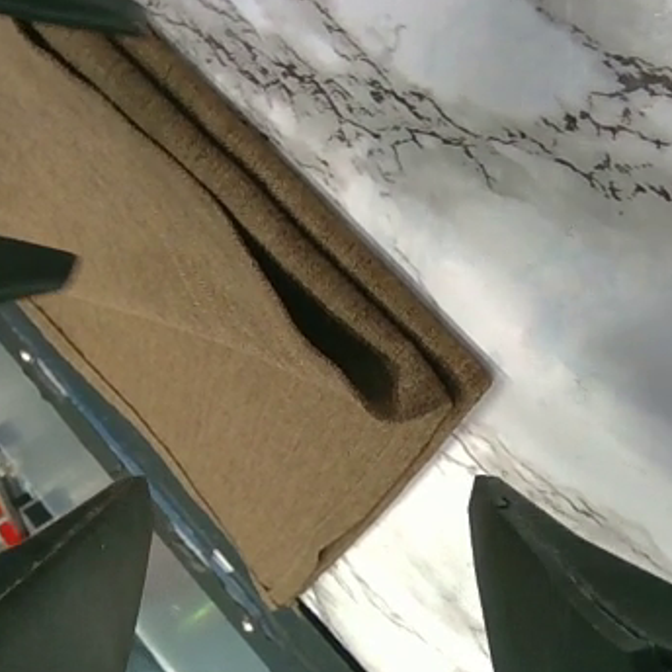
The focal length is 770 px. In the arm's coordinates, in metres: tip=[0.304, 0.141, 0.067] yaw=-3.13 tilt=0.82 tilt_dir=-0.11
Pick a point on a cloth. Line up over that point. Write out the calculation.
Cloth: pixel (245, 329)
Spot straight below the gripper: (472, 371)
Gap right in the image ~ -0.083 m
Gap up in the image ~ -0.035 m, after correcting for the viewing angle (in raw pixels, the point is above the landing spot)
Image right, in the arm's axes = (cos(yaw), sin(yaw)) = (cos(-3.13), sin(-3.13)) = (-1.000, -0.012)
Image up, in the arm's axes = (-sin(yaw), cos(yaw)) = (0.012, -1.000)
Move = gap right * image right + gap up * image up = -0.083 * (-1.000, -0.012) + (-0.035) * (0.012, -1.000) = (0.083, 0.036) m
New position = tip + move = (0.304, 0.141) + (0.083, 0.036) = (0.387, 0.177) m
Length of the move = sqrt(0.083**2 + 0.036**2) = 0.090 m
Lined up before the move (within 0.02 m)? 0.090 >= 0.02, so no
